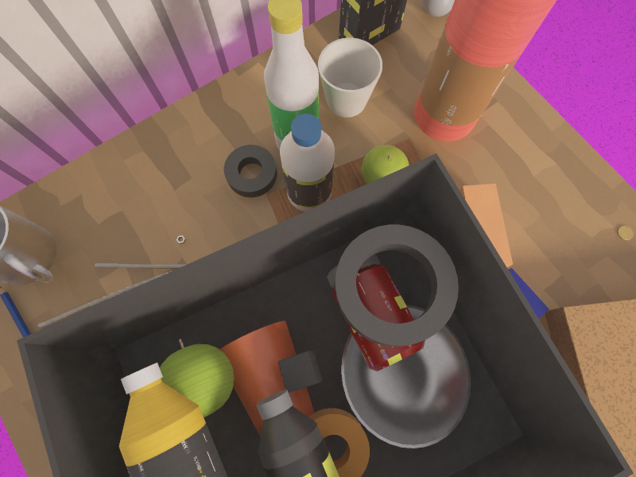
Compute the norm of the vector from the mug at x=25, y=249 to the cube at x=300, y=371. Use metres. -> 0.352 metres.
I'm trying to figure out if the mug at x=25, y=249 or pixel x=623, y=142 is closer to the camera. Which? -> The mug at x=25, y=249.
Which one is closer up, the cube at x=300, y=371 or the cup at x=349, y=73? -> The cube.
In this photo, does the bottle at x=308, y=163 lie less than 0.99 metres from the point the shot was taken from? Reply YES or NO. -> YES.
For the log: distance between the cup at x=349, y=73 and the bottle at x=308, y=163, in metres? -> 0.226 metres.
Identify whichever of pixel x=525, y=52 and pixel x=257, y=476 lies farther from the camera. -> Pixel x=525, y=52.
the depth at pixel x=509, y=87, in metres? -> 0.621 metres.
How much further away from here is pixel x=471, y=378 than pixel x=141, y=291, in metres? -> 0.137 metres.
